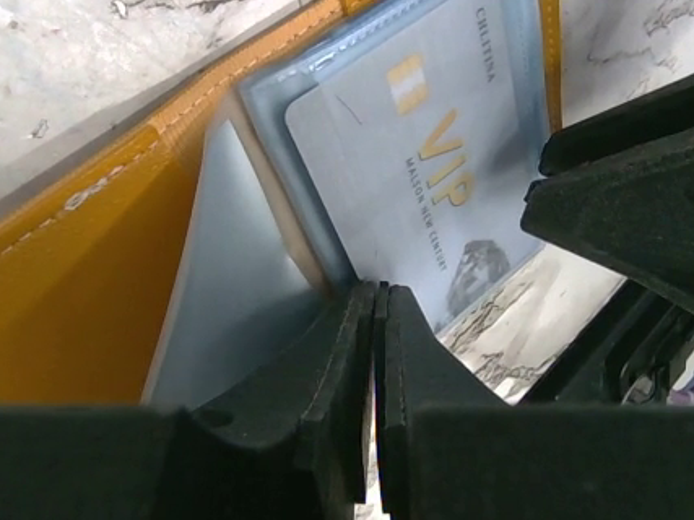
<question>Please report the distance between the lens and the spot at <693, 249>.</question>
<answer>Roughly 128 millimeters</answer>
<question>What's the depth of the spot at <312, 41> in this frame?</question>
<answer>Roughly 116 millimeters</answer>
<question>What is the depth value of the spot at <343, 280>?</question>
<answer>Roughly 145 millimeters</answer>
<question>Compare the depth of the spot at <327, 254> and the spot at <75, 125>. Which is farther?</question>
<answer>The spot at <327, 254></answer>
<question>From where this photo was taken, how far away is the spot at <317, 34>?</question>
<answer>Roughly 117 millimeters</answer>
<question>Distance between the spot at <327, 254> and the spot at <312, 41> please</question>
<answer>Roughly 45 millimeters</answer>
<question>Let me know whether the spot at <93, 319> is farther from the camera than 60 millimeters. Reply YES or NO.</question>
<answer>YES</answer>
